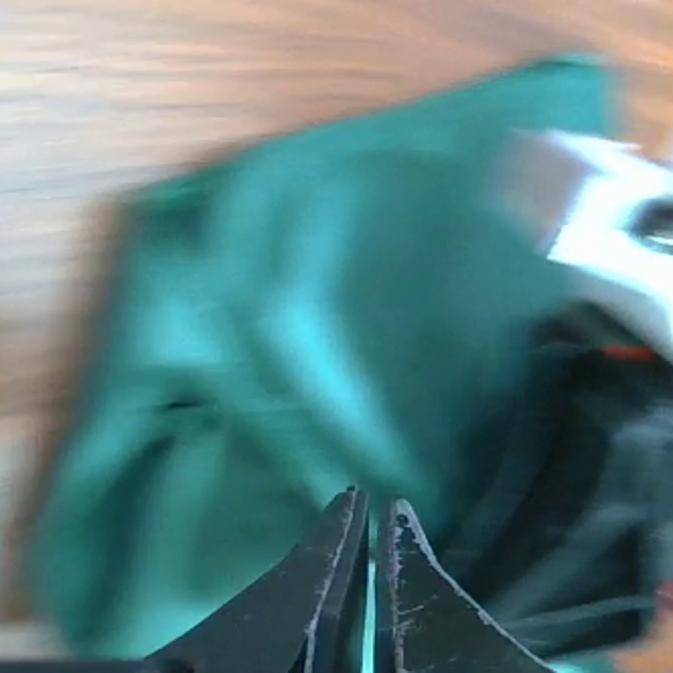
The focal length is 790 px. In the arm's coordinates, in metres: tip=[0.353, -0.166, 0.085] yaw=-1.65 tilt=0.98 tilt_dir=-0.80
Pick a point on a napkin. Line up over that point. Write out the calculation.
Napkin: pixel (305, 337)
Going straight down, the gripper lands at: (173, 442)
Offset right in the image ≈ 0.043 m
Offset up in the image ≈ 0.023 m
Image right, in the arm's axes = (cos(yaw), sin(yaw)) = (cos(-1.65), sin(-1.65)) = (-0.079, -0.997)
Image up, in the arm's axes = (-sin(yaw), cos(yaw)) = (0.997, -0.079)
Move = offset right · image right + offset up · image up = 0.043 · (-0.079, -0.997) + 0.023 · (0.997, -0.079) = (0.020, -0.045) m
Target = tip + move = (0.353, -0.166) + (0.020, -0.045) = (0.373, -0.211) m
Distance to move = √(0.020² + (-0.045)²) = 0.049 m
Lined up before moving (within 0.02 m)? 0.049 ≥ 0.02, so no
